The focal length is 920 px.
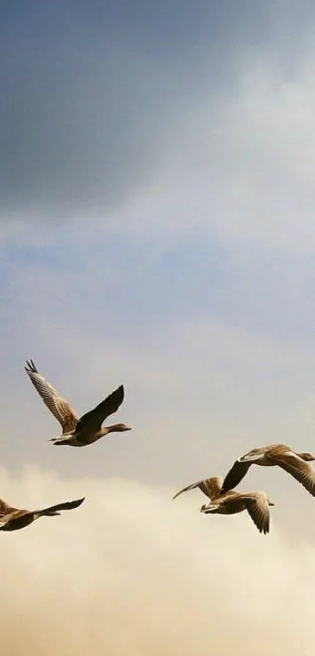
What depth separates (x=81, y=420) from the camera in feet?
144

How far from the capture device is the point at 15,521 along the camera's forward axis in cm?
4212

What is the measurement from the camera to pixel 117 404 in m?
40.2

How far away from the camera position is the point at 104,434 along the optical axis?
4688 centimetres

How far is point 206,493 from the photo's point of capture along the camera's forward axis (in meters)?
44.0

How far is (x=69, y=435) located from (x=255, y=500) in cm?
1012

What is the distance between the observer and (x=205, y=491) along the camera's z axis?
44.1 m

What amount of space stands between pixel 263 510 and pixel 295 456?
3779mm

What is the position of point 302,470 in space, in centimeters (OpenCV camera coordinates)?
(664, 653, 4206)

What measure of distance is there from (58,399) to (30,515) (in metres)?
9.48

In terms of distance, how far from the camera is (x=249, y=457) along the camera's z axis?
42.8 meters

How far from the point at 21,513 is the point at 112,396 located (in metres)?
7.51

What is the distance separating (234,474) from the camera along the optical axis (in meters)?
43.4

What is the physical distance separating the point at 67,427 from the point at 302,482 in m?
12.8

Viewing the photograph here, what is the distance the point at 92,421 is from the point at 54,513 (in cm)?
492

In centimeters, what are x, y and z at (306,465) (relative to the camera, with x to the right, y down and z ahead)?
(680, 629, 4194)

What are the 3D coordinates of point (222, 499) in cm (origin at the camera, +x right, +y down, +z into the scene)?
(302, 796, 4262)

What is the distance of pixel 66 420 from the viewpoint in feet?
157
